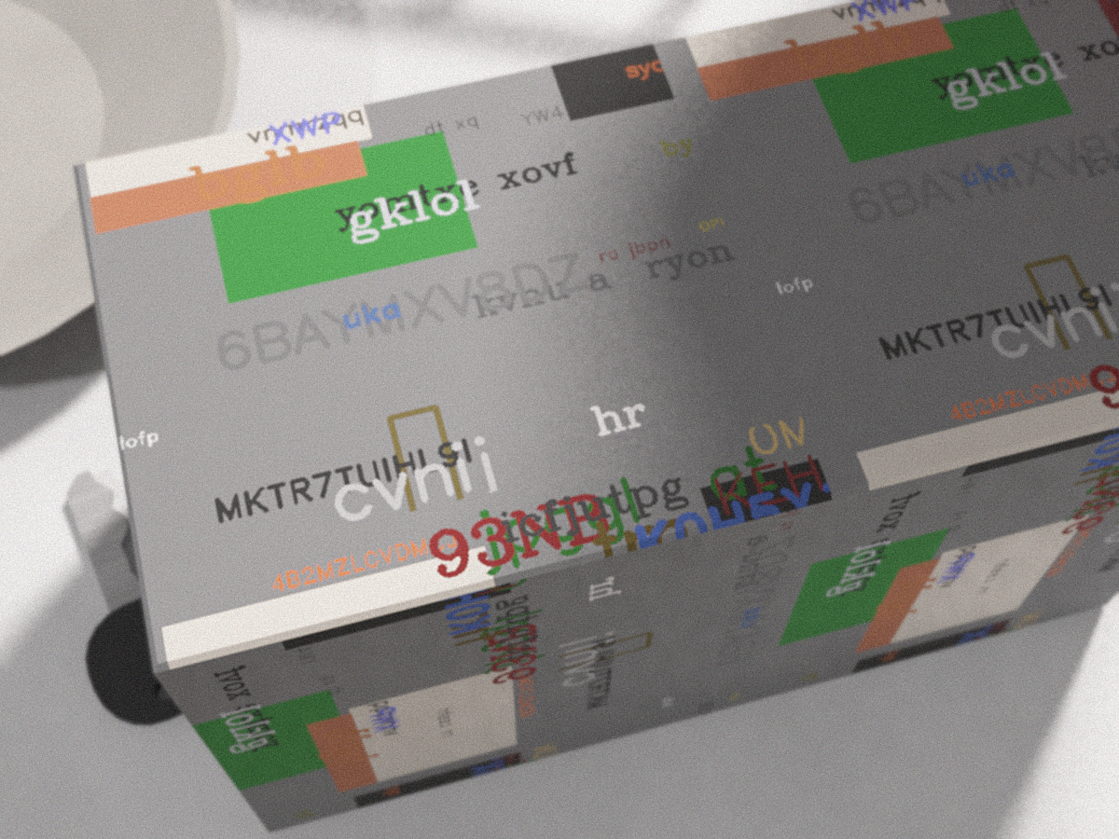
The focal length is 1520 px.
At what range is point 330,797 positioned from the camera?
0.258 m

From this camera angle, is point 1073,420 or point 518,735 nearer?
point 1073,420

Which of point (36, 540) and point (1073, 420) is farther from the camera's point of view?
point (36, 540)

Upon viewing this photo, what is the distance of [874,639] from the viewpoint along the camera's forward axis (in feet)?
0.867

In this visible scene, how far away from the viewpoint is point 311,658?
0.652 ft

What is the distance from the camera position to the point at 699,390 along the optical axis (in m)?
0.207

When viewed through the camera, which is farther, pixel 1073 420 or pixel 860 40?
pixel 860 40

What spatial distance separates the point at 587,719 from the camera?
0.259 meters

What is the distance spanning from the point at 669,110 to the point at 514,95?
0.024 m

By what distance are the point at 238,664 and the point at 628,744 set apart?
0.102m

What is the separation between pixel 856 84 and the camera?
0.761 feet

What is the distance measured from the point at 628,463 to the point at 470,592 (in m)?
0.027

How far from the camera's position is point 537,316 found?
0.696 feet

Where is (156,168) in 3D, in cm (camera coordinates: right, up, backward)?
(-5.9, 3.7, -22.4)

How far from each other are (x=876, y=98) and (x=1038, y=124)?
24 mm

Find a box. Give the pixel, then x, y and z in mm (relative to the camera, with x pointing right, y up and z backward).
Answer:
(615, 387), at (8, 4, -207)

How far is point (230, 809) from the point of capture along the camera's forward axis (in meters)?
0.270

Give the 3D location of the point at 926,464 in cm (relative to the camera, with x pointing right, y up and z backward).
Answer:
(4.9, -0.6, -20.2)
